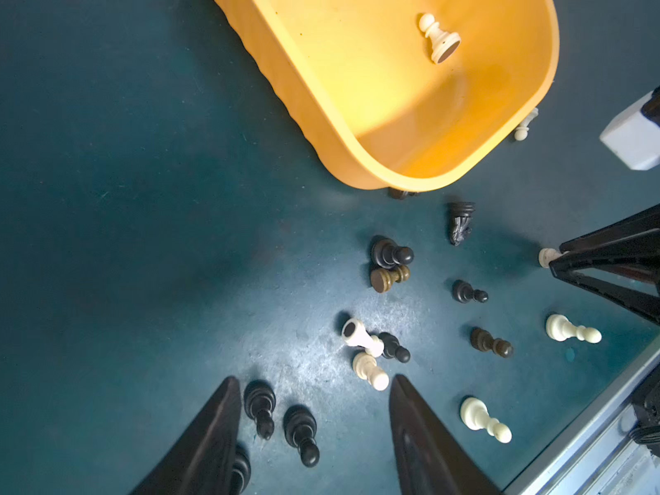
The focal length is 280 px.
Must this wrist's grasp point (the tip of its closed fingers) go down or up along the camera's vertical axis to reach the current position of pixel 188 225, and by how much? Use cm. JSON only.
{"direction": "up", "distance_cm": 6.0}

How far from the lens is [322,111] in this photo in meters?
0.123

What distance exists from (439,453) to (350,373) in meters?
0.135

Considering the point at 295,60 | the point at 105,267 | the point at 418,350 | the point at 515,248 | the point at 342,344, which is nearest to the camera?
the point at 295,60

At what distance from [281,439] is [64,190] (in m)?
0.187

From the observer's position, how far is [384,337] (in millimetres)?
200

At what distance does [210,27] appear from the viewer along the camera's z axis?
0.165m

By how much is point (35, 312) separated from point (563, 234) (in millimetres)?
390

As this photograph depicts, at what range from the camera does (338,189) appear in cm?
19.3

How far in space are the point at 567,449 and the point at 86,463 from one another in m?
0.364

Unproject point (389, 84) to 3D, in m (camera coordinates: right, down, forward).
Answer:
(0.042, -0.110, 0.201)

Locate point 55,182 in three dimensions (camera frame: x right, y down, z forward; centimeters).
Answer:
(-14.7, -3.3, 13.9)

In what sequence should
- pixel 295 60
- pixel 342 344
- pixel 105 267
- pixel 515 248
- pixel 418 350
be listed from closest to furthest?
1. pixel 295 60
2. pixel 105 267
3. pixel 342 344
4. pixel 418 350
5. pixel 515 248

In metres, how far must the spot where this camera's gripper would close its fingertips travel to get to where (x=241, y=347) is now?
0.090

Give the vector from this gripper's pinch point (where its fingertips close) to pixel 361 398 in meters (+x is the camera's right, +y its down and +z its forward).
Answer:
(0.027, 0.051, 0.102)

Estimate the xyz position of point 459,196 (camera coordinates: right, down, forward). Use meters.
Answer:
(0.103, -0.039, 0.227)

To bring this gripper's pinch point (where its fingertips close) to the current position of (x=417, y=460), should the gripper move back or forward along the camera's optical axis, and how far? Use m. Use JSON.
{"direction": "back", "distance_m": 0.018}

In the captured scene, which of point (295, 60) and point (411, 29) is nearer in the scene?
point (295, 60)

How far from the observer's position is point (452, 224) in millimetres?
220

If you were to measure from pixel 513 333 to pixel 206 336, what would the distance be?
24.4 centimetres

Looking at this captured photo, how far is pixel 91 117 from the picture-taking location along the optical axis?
144 millimetres

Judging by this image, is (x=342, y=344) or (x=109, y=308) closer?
(x=109, y=308)

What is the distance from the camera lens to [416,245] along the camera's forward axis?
0.214 metres

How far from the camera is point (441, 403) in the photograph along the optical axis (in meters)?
0.221

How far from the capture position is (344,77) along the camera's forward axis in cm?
18.7

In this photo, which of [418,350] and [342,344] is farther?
[418,350]

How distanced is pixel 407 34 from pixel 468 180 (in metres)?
0.114
